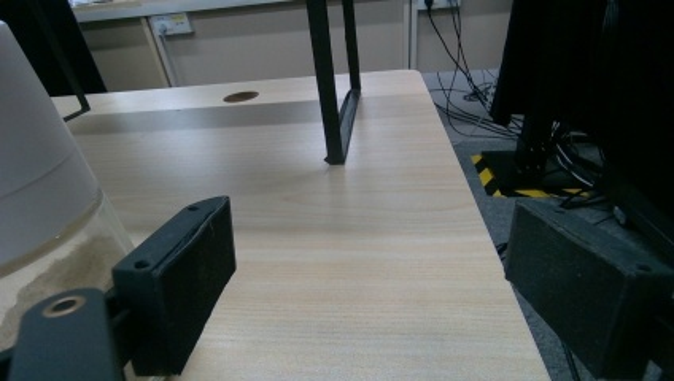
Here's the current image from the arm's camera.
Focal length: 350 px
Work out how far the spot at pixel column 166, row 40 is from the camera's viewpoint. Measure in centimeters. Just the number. 149.4
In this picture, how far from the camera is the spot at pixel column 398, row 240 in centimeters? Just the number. 25.1
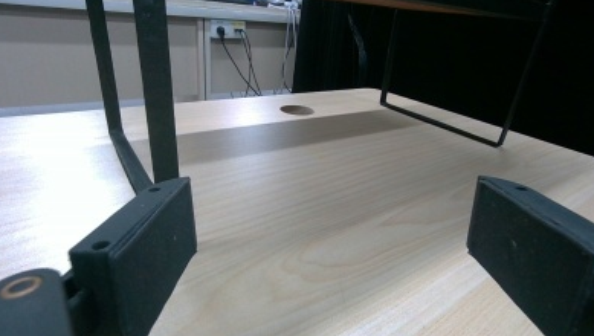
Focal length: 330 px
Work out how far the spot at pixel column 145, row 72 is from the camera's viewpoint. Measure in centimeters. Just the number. 16.3
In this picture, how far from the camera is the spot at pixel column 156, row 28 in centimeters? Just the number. 15.5
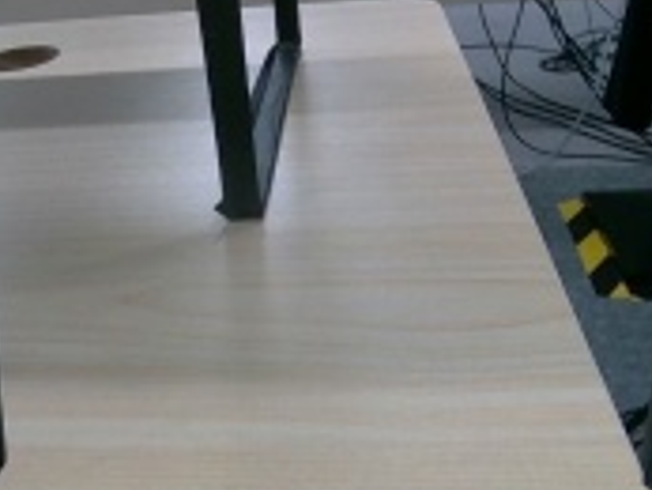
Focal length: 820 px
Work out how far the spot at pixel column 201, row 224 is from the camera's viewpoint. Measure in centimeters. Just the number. 35.3
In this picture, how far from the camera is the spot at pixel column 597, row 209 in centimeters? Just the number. 145.2
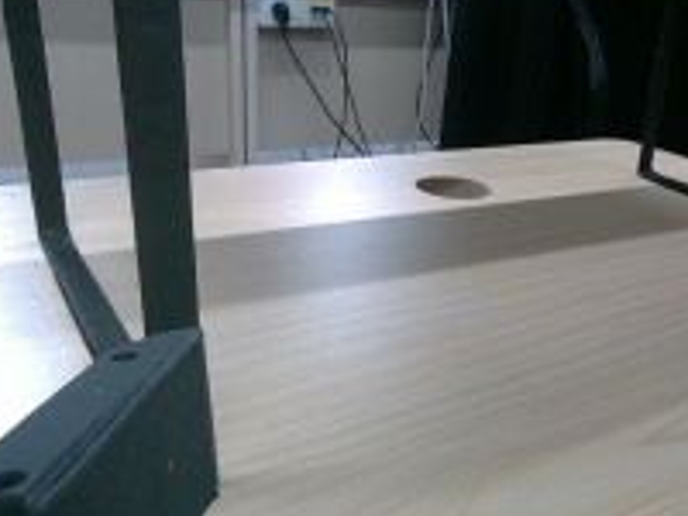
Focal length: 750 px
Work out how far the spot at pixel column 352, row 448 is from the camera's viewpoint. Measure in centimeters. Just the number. 25.3
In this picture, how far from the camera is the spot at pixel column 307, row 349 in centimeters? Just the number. 31.9
